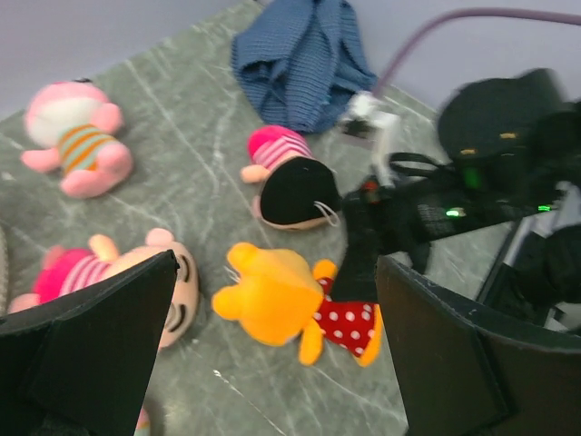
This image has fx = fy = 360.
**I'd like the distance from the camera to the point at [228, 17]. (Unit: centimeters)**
73.8 cm

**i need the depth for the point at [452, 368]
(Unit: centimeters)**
8.0 cm

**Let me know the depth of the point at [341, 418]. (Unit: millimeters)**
406 mm

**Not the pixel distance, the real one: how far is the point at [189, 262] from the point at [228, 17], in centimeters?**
58.2 cm

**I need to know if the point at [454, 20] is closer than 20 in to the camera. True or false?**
False

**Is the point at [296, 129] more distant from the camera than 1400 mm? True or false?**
False

